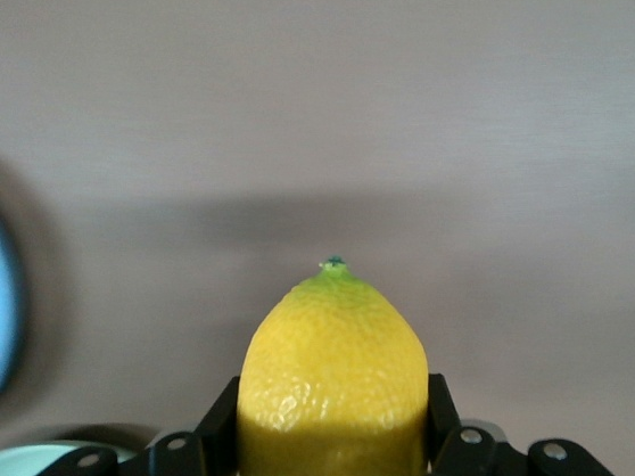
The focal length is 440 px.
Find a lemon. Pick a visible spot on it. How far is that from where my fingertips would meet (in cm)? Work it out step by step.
Where the fingertips would meet: at (337, 391), depth ≈ 16.4 cm
Lemon: at (332, 394), depth ≈ 10.3 cm
Forward = object depth - fingertip depth = 10.3 - 16.4 = -6.1 cm
Right of the fingertips ≈ 0.3 cm
Down from the fingertips ≈ -2.1 cm
Distance = sqrt(forward^2 + right^2 + down^2) = sqrt((-6.1)^2 + 0.3^2 + (-2.1)^2) = 6.5 cm
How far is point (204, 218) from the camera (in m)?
0.253
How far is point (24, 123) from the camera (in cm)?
25.7
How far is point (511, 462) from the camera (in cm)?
10.8
